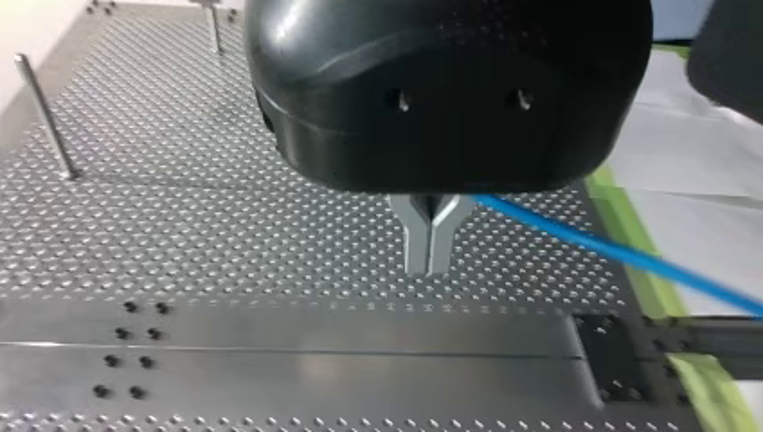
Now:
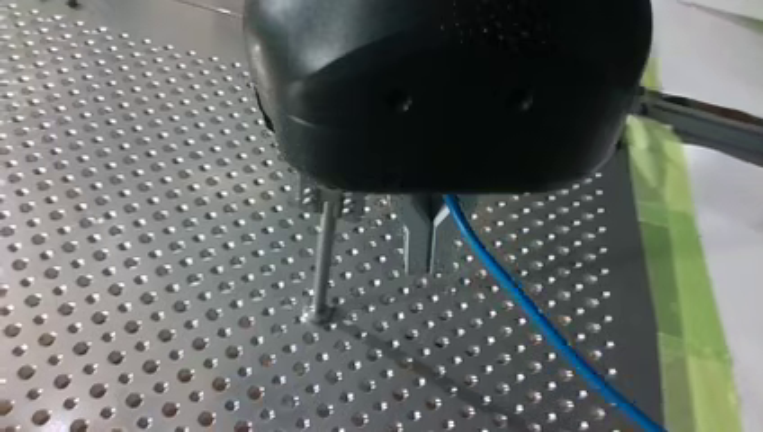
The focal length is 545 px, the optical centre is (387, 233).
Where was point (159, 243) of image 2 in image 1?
out of view
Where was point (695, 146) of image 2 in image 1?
[743, 381]
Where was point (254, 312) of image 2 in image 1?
out of view
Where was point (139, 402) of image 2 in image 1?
out of view
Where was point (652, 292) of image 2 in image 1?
out of view
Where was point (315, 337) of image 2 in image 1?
out of view
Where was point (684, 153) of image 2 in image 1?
[737, 393]
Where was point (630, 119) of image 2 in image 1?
[677, 363]
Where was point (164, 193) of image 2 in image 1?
out of view
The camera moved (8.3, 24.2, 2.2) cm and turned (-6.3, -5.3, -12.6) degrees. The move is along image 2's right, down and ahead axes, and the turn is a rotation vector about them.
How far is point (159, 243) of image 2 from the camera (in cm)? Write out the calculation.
Same point in image 1: out of view, so can't triangulate
Estimated depth: about 35.6 cm
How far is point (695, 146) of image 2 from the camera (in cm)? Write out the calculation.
Same point in image 1: (743, 381)
Lens distortion: small
With the camera's turn undone = (743, 381) rotated by (6.3, 5.3, 12.6) degrees = (769, 407)
Shift in y = 407 - 146 = 261 px
Pixels from centre = 407 - 233 = 174 px
Depth = (focal length * move down - pixels from centre * move ahead) / shift = (545 * 24.2 - 174 * 2.2) / 261 = (13189 - 382.8) / 261 = 12806.2 / 261 = 49.1 cm
